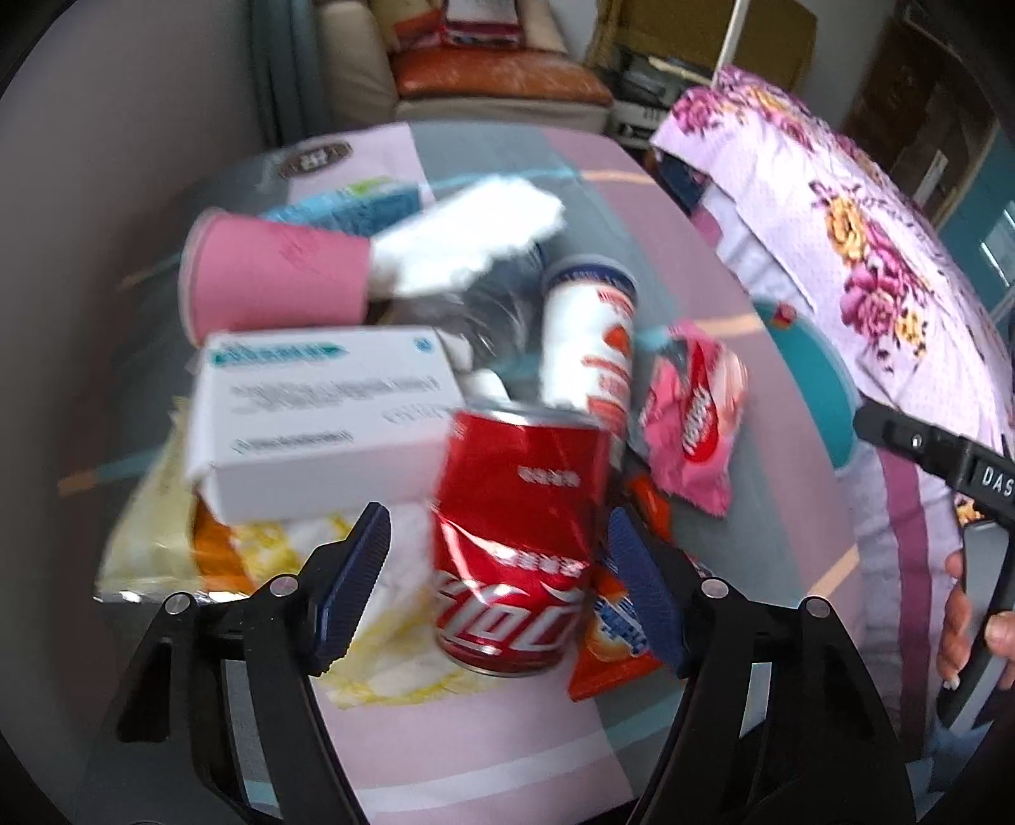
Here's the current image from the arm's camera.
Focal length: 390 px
Input: If this photo were printed on thin paper and viewed through the back against a light, would the orange wrapper seen at (608, 646) appear to the left or right of the pink paper cup seen at (273, 279)?
Output: left
Input: If this photo were flipped left-to-right, would the dented red cola can seen at (514, 540) appear to the right or left of the pink paper cup seen at (273, 279)?
Output: left
